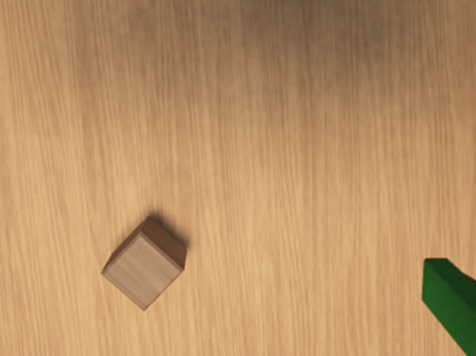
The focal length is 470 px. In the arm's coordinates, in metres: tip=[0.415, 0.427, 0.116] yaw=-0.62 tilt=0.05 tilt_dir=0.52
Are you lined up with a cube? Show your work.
Cube: pixel (146, 263)
Going straight down, the gripper lands at: (198, 159)
Error right in the picture ~ -0.025 m
Error up in the picture ~ -0.046 m
Picture right, in the arm's axes = (cos(yaw), sin(yaw)) = (cos(-0.62), sin(-0.62)) = (0.814, -0.581)
Picture up, in the arm's axes = (-sin(yaw), cos(yaw)) = (0.581, 0.814)
Move = error right * picture right + error up * picture up = -0.025 * (0.814, -0.581) + (-0.046) * (0.581, 0.814) = (-0.047, -0.023) m
Goal = tip + move = (0.415, 0.427) + (-0.047, -0.023) = (0.368, 0.404) m
Length of the move = sqrt((-0.047)**2 + (-0.023)**2) = 0.052 m
Lined up (within 0.02 m)? 0.052 >= 0.02, so no
